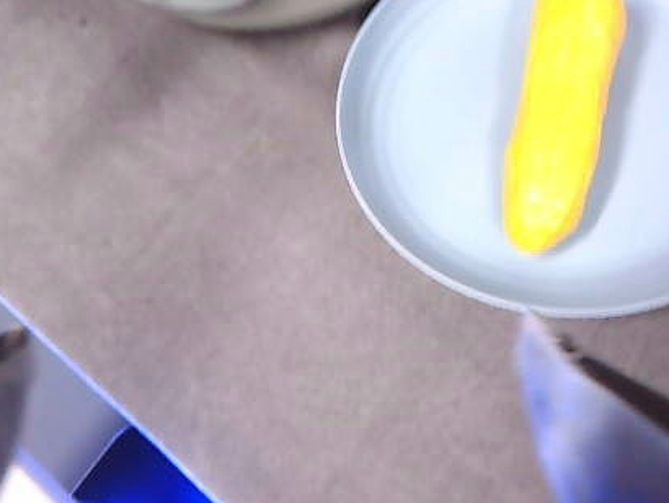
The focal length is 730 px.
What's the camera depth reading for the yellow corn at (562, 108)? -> Around 12.5 inches
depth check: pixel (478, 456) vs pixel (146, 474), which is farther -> Pixel (478, 456)
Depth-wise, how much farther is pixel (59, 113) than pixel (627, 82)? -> Around 2.6 inches
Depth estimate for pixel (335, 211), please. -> Around 14.3 inches
